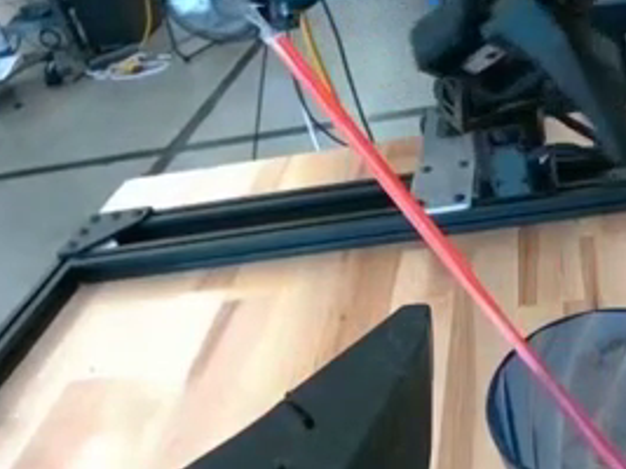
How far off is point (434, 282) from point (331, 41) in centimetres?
82.4

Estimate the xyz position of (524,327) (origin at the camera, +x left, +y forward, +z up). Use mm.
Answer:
(-131, 460, -58)

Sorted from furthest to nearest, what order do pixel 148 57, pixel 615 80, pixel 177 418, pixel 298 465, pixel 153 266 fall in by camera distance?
1. pixel 148 57
2. pixel 153 266
3. pixel 177 418
4. pixel 615 80
5. pixel 298 465

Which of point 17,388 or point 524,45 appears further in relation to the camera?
point 17,388

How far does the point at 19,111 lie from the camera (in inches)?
160.58

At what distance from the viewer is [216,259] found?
63.4cm

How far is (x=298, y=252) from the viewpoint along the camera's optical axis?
610mm

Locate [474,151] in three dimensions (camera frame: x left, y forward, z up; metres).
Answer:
(-0.122, 0.563, 0.063)

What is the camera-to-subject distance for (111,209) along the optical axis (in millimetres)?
747

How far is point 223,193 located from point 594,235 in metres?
0.35

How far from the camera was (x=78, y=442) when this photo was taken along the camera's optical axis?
1.659ft

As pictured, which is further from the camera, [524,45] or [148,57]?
[148,57]

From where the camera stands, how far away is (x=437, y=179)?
23.45 inches

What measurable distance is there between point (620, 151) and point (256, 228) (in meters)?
0.41

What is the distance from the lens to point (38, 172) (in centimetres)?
334.8

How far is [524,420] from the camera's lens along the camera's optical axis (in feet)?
0.89

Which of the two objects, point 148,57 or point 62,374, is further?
point 148,57

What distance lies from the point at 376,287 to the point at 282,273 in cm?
8.5

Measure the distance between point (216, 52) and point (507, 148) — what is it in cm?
372.1

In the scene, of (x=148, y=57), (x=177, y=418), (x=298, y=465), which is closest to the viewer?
(x=298, y=465)

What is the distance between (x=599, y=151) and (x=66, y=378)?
1.359 feet

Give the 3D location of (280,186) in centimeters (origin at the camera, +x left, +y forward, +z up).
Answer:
(2.6, 70.8, 4.4)

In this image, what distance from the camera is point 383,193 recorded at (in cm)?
61.8
